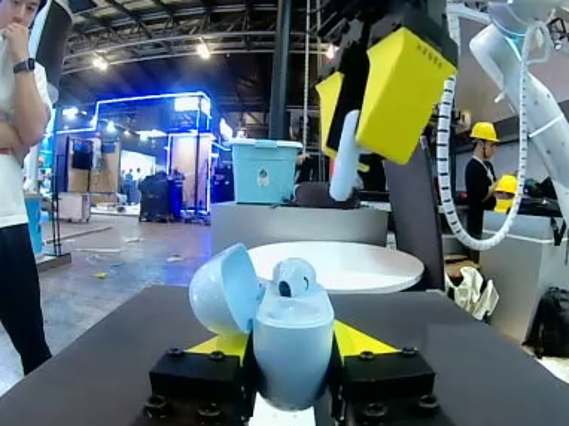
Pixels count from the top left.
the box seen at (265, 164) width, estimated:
29 cm
